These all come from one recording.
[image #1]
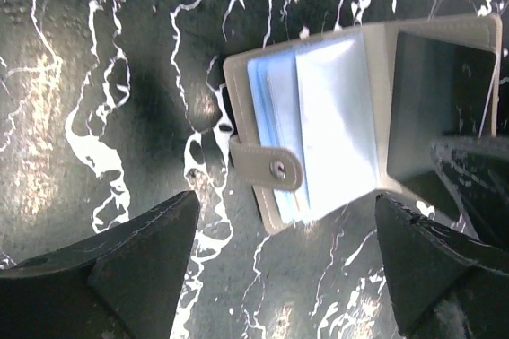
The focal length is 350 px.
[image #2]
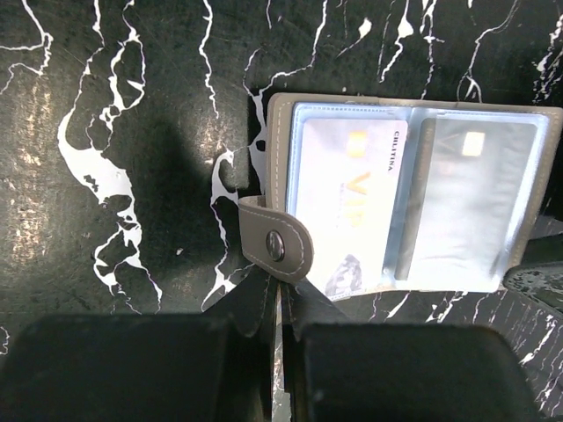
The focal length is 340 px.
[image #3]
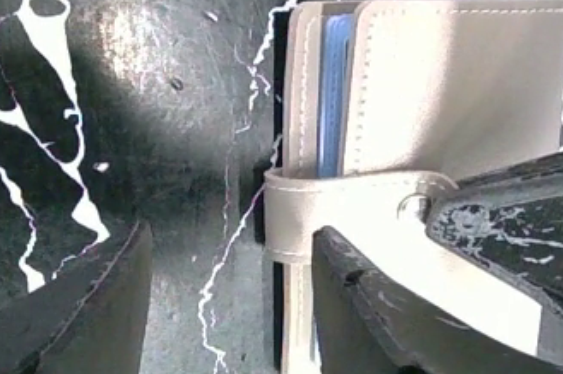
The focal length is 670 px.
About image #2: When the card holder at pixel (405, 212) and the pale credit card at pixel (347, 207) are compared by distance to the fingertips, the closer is the pale credit card.
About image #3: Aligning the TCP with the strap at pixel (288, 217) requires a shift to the right.
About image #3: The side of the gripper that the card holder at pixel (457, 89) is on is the right.
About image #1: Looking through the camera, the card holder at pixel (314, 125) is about 7.5 inches away.
